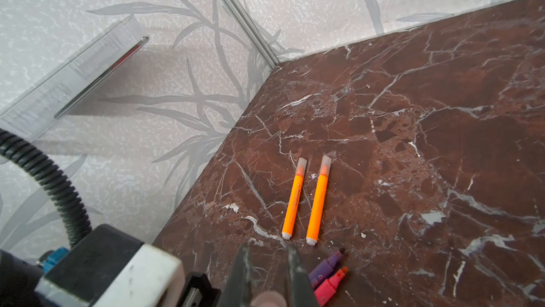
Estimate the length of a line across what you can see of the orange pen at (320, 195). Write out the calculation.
Real size ≈ 13.2 cm
Opposite edges: (310, 245), (328, 157)
Apparent size = √((328 − 310)² + (245 − 157)²) = 90 px
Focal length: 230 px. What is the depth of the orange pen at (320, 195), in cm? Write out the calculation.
Distance from the camera = focal length × real size ÷ apparent size = 230 × 13.2 ÷ 90 = 33.7 cm
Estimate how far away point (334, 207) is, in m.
0.327
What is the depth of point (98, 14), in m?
0.548
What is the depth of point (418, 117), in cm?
33.5
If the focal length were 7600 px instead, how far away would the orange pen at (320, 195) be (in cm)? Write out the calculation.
Distance from the camera = focal length × real size ÷ apparent size = 7600 × 13.2 ÷ 90 = 1114.7 cm
